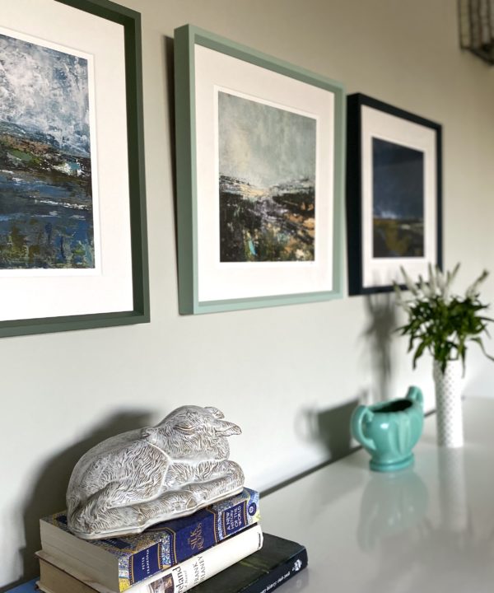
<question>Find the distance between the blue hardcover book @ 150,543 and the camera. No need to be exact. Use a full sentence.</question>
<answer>The z-distance from the camera to the blue hardcover book @ 150,543 is 100 centimeters.</answer>
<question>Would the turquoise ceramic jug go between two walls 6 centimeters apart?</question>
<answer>nope</answer>
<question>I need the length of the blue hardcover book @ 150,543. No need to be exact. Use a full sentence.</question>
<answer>The estimated length of the blue hardcover book @ 150,543 is 23 centimeters.</answer>
